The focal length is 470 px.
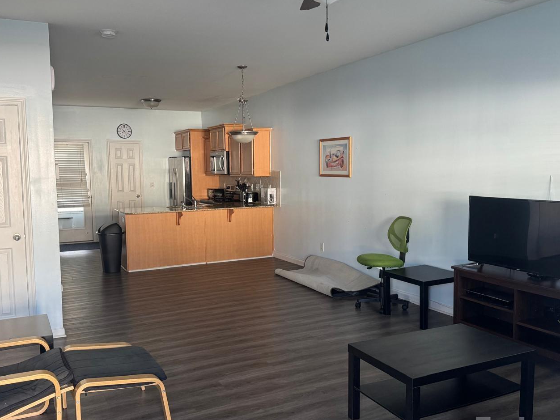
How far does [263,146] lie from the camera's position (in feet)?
26.9

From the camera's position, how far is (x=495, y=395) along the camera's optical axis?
9.22ft

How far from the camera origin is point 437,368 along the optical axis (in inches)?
103

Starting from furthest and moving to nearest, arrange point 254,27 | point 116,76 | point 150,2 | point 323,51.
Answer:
1. point 116,76
2. point 323,51
3. point 254,27
4. point 150,2

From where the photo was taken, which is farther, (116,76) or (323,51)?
(116,76)

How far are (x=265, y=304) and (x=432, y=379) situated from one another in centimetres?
303

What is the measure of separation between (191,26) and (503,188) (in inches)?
129

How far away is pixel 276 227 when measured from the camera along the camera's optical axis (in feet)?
27.1

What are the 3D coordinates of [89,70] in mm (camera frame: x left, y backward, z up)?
(2586, -6183, 1890)

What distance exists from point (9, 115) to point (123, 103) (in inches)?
217

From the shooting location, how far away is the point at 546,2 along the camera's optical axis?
13.3ft

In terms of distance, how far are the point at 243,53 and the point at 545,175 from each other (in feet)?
11.1

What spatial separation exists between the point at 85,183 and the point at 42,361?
310 inches

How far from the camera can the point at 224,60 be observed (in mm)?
5803

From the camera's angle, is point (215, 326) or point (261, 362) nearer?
point (261, 362)

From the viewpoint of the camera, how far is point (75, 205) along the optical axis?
9.90 m

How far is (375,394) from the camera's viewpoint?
9.42 ft

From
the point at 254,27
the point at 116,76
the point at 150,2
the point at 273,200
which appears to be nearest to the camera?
the point at 150,2

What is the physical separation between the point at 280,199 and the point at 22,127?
4636mm

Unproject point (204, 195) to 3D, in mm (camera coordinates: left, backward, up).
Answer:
(1644, -9978, 317)

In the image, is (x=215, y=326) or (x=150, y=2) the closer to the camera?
(x=150, y=2)

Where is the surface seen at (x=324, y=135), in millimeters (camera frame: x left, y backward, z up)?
(-643, -6815, 1075)

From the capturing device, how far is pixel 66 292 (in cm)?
590
